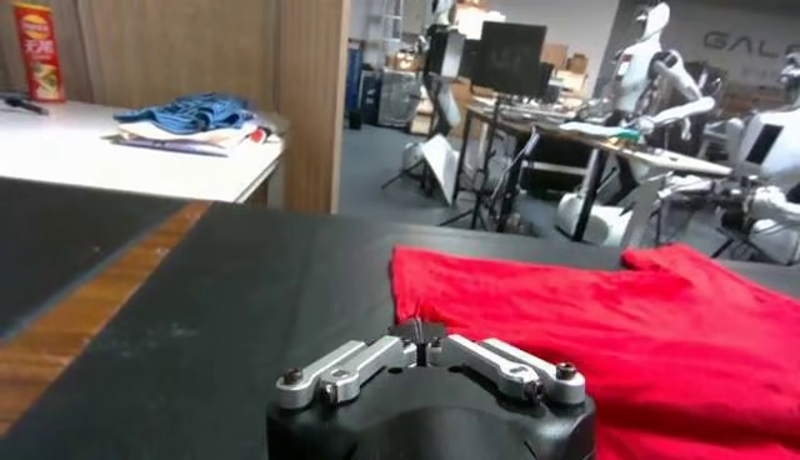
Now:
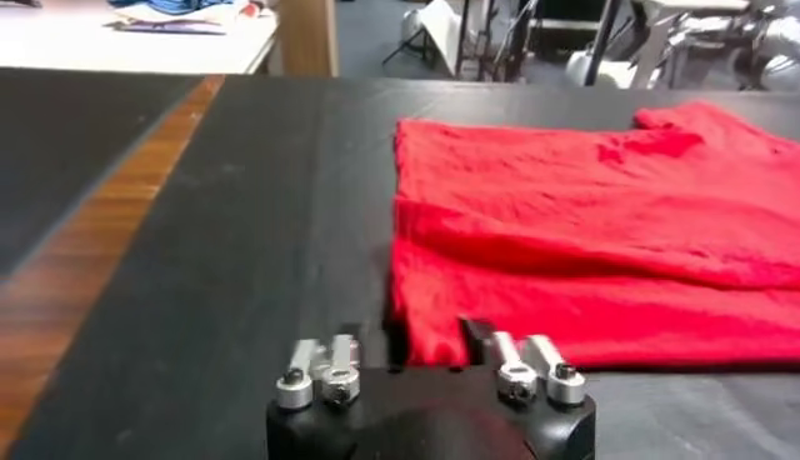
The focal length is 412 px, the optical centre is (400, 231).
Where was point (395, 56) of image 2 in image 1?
[395, 182]
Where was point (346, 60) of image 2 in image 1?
[347, 186]
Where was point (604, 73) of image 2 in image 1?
[596, 215]
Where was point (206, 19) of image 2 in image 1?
[210, 140]
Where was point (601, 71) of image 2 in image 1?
[593, 214]
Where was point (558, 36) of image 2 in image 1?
[548, 178]
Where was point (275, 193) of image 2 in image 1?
[231, 377]
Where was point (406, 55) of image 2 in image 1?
[406, 182]
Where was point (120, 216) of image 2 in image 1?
out of view
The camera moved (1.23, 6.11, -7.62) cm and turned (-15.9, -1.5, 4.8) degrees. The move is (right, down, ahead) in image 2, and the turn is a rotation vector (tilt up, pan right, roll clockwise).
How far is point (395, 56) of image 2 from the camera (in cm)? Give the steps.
Match in image 1: (395, 182)
Lens distortion: small
Corrected for the turn = (395, 182) rotated by (15.9, 1.5, -4.8) degrees = (396, 59)
Parallax in y = 59 - 56 = 3 px, too small to triangulate
Depth by eye ≈ 341.9 cm
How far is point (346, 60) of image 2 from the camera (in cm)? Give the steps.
Match in image 1: (347, 186)
Lens distortion: small
Corrected for the turn = (347, 186) rotated by (15.9, 1.5, -4.8) degrees = (346, 69)
Parallax in y = 69 - 60 = 9 px, too small to triangulate
Depth by eye ≈ 332.0 cm
